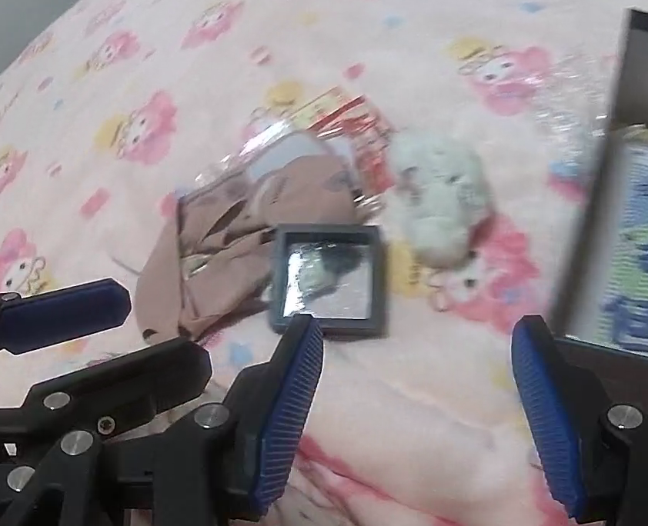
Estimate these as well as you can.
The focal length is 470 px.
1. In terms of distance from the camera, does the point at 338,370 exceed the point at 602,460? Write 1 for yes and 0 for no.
1
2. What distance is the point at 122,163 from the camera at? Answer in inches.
~17.0in
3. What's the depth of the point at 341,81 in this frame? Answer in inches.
~15.8in
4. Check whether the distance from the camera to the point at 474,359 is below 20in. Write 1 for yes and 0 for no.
1
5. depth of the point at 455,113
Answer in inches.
~14.0in
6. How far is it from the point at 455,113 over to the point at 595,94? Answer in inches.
~4.7in
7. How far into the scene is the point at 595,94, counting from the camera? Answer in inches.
~12.5in
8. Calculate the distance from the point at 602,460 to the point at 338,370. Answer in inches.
~8.9in
